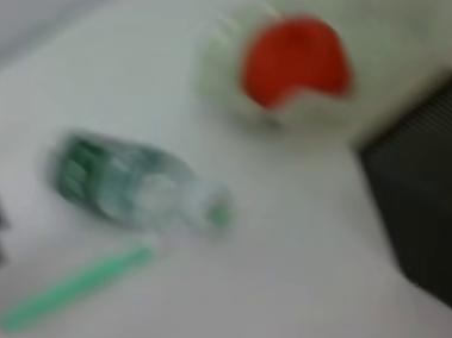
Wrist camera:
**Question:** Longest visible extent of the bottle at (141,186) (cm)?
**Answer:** 14.0

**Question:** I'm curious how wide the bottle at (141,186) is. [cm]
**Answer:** 6.2

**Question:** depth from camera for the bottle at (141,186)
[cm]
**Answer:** 50.2

